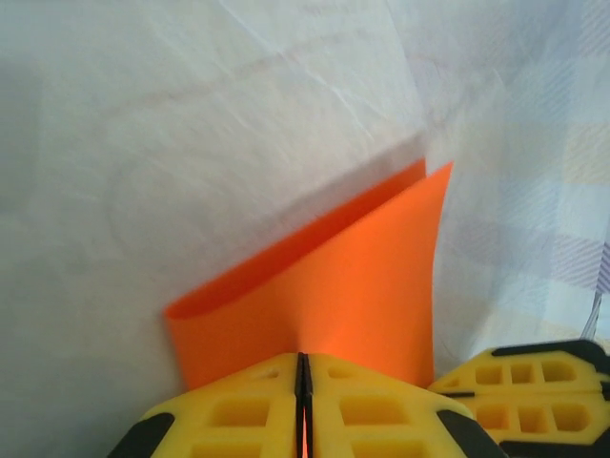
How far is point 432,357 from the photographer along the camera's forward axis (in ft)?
0.512

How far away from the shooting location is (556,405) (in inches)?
4.96

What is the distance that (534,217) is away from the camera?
0.228 meters

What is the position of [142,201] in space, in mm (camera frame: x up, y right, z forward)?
(5, -26, 61)

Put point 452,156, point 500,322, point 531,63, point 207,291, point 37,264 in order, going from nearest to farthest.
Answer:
1. point 37,264
2. point 207,291
3. point 452,156
4. point 531,63
5. point 500,322

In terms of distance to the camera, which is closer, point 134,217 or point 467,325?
point 134,217

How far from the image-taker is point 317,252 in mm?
92

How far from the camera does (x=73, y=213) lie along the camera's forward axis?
54 mm

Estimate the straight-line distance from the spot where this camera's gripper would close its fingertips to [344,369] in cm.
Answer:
1.7

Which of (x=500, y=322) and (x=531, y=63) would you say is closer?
(x=531, y=63)

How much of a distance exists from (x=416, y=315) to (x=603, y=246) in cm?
50.2

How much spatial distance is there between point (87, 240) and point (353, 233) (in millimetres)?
64

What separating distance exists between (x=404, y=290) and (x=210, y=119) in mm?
90

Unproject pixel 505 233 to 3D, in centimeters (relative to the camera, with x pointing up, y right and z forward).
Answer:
(-0.2, 10.8, 19.5)

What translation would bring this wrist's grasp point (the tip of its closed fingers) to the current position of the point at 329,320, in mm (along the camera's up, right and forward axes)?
(11, 7, 9)

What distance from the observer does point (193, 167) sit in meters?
0.066

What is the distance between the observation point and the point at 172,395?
0.236 feet

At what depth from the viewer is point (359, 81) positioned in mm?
93

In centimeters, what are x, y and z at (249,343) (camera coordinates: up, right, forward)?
(-2.4, -1.1, 8.1)

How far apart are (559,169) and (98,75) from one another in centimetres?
28.8

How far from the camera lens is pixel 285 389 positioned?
2.78 inches

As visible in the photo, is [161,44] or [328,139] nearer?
[161,44]

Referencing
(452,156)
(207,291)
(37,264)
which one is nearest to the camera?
(37,264)

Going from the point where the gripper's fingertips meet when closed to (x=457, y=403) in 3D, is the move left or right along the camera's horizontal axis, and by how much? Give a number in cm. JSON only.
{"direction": "right", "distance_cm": 2.7}

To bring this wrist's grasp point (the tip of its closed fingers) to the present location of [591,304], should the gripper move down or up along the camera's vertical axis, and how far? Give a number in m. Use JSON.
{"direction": "down", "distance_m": 0.068}

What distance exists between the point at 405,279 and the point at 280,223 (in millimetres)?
62

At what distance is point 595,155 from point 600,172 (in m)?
0.052
